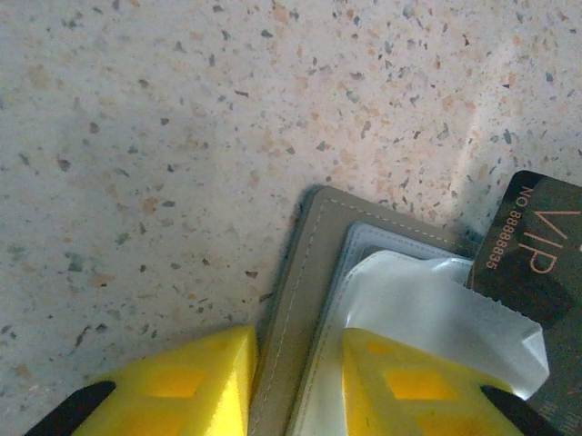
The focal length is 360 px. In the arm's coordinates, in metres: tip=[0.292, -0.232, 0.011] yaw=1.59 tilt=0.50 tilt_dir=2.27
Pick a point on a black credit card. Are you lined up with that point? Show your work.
Black credit card: pixel (528, 262)
Spot straight below the gripper: (291, 341)
Gap right in the image ~ 0.064 m
Gap up in the image ~ 0.020 m
Image right, in the arm's axes = (cos(yaw), sin(yaw)) = (cos(1.59), sin(1.59)) = (-0.019, 1.000)
Image up, in the arm's axes = (-sin(yaw), cos(yaw)) = (-1.000, -0.019)
Move = gap right * image right + gap up * image up = 0.064 * (-0.019, 1.000) + 0.020 * (-1.000, -0.019) = (-0.021, 0.064) m
New position = tip + move = (0.292, -0.232) + (-0.021, 0.064) = (0.271, -0.168) m
Distance to move = sqrt((-0.021)**2 + 0.064**2) = 0.067 m
Lined up (within 0.02 m)? 0.067 >= 0.02, so no
